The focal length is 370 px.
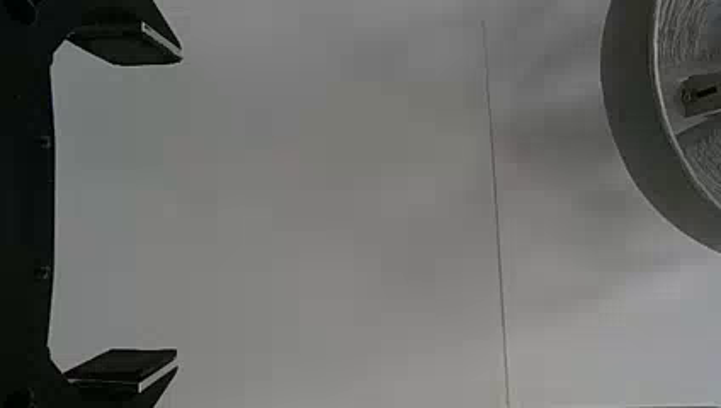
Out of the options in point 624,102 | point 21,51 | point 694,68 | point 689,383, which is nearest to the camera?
point 21,51

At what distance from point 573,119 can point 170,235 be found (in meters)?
0.424

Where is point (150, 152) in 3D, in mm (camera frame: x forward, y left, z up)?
(390, 226, 59)

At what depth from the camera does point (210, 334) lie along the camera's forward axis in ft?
1.261

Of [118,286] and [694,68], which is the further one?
[118,286]

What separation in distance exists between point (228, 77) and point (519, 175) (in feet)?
1.024

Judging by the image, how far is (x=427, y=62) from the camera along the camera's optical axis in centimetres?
36.3

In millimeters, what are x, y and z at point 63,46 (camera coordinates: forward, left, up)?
(400, 329, 177)

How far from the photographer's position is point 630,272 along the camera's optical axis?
1.145 feet

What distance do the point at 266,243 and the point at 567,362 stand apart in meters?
0.321

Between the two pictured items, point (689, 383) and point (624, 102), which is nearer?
point (624, 102)

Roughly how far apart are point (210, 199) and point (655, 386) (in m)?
0.478

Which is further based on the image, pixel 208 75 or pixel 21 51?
pixel 208 75

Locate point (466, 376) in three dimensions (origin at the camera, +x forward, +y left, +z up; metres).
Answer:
(0.364, -0.104, -0.169)

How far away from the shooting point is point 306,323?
375 mm

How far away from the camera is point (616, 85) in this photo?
0.793ft

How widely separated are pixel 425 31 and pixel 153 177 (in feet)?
1.051

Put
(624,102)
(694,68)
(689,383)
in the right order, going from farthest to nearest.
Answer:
(689,383) → (694,68) → (624,102)

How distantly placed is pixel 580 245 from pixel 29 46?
0.400 m

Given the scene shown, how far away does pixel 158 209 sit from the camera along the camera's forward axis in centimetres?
38.8

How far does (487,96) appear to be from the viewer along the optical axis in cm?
35.9

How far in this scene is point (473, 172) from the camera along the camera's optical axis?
36.0cm

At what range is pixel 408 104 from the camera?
36.5 cm
